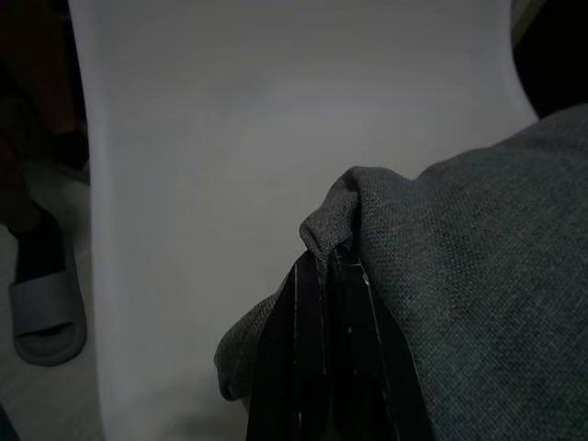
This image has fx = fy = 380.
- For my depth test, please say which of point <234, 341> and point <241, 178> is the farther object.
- Point <241, 178> is more distant.
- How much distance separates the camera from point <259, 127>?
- Its depth is about 39.1 centimeters.
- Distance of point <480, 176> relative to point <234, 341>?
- About 9.6 centimeters apart.
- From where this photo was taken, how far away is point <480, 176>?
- Approximately 12.7 centimeters.
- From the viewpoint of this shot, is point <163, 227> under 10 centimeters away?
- No
